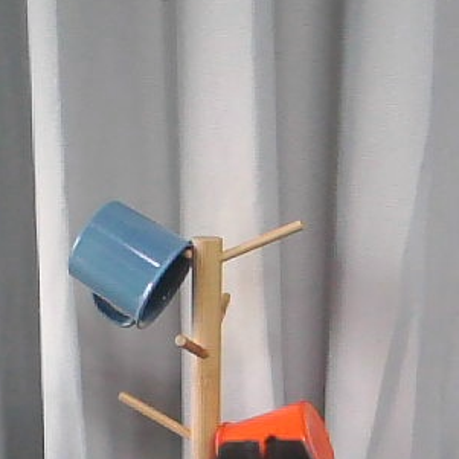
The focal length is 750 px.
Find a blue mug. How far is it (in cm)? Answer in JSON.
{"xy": [130, 261], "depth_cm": 53.7}
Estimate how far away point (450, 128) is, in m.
0.592
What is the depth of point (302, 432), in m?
0.536
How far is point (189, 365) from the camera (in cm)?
68.9
